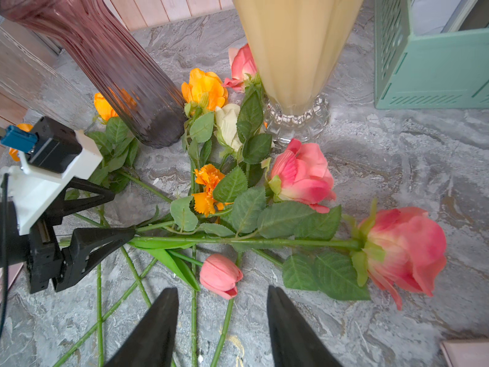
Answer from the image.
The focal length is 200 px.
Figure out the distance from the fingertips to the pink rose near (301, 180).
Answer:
about 12.9 cm
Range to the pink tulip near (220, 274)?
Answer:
about 22.1 cm
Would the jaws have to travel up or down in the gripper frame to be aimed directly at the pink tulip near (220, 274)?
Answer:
down
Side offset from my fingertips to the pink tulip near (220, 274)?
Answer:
left: 0.5 cm
